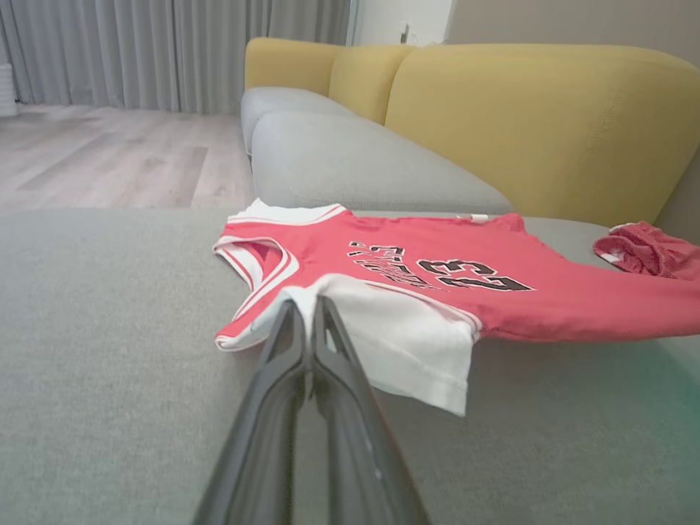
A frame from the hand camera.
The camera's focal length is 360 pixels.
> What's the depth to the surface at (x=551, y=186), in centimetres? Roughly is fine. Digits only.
84
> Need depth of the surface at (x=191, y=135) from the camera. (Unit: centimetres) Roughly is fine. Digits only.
247
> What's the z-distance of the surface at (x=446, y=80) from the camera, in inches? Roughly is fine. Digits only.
49
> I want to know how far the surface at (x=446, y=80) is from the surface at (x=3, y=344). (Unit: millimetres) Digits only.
1352
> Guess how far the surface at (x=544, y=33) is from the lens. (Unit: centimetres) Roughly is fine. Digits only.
126
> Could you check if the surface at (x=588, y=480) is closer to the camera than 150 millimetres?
Nope
